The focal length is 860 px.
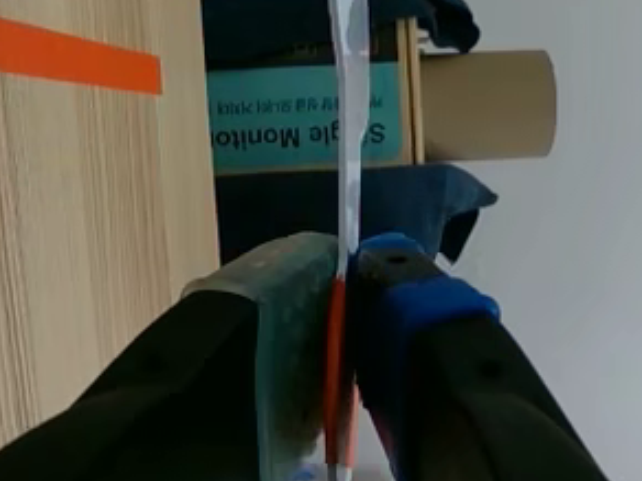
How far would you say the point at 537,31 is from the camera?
106.4cm

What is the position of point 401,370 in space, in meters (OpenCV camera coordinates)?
(0.009, 0.015, 0.100)

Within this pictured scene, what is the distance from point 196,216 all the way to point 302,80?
5.14 inches

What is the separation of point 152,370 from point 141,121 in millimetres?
354

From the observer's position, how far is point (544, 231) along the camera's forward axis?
1.33 metres

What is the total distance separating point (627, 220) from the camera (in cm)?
128.3

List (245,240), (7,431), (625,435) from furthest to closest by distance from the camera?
(625,435) > (245,240) > (7,431)

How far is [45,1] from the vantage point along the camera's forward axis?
1.163 ft

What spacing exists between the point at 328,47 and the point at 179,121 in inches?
5.31

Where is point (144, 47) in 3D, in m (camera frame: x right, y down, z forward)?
(-0.085, -0.094, 0.432)

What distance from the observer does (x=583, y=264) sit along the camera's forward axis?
137.9cm

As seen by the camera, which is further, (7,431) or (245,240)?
(245,240)

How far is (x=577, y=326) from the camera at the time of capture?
4.962 ft

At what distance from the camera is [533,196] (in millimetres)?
1283

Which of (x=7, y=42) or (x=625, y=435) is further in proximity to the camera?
(x=625, y=435)

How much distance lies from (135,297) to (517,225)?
1.01 m

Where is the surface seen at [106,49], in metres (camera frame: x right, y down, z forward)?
(-0.095, -0.085, 0.399)

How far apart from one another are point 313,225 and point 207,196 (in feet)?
0.25

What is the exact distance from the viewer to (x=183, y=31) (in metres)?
0.48

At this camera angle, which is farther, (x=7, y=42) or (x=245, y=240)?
(x=245, y=240)

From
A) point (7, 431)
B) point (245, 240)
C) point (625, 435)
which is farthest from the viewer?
point (625, 435)

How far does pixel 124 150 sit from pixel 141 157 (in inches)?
0.69

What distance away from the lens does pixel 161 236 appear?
443 millimetres
